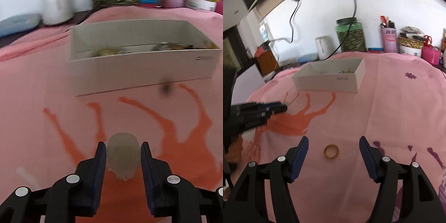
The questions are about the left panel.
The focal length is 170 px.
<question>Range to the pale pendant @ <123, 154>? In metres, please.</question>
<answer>It's roughly 0.128m from the lens.</answer>
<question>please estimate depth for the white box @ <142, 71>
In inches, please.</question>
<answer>Approximately 7.0in.</answer>
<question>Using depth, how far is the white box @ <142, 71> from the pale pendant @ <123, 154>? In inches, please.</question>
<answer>Close to 3.7in.</answer>
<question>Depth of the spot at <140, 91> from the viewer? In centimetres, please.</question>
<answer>Looks like 18.9cm.</answer>
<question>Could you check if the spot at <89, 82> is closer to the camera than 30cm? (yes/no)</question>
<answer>Yes.</answer>
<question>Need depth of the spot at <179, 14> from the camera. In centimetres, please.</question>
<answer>Roughly 34.3cm from the viewpoint.</answer>
